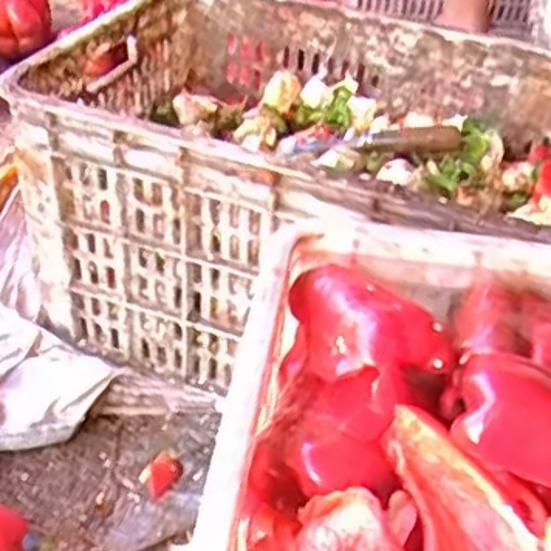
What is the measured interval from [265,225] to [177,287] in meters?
0.128

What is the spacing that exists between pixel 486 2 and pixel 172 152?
1128mm

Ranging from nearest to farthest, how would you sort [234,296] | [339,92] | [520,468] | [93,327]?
[520,468], [234,296], [93,327], [339,92]

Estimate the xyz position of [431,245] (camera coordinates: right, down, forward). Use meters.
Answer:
(0.102, -0.020, 0.578)

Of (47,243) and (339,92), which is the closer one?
(47,243)

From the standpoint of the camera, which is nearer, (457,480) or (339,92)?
(457,480)

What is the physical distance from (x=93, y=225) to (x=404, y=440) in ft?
1.402

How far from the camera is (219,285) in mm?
776

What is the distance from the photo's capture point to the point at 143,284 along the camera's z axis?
2.662ft

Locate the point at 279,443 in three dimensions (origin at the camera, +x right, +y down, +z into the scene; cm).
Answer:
(0.2, 8.9, 47.1)

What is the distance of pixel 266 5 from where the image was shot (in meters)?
0.980

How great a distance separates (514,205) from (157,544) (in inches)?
18.54

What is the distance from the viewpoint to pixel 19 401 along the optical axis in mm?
800

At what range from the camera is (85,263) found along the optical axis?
824 millimetres

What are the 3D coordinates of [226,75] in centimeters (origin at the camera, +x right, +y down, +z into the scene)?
(-5.6, -23.1, 101.7)

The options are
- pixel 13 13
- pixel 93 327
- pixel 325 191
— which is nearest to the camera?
pixel 325 191

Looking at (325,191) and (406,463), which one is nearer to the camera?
(406,463)

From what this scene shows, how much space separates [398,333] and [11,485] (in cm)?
41.7

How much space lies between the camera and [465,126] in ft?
2.952

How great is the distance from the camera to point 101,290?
0.835 m

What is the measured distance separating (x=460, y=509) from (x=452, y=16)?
141.7 centimetres

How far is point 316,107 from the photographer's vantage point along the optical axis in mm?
968

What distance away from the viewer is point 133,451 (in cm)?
79.1
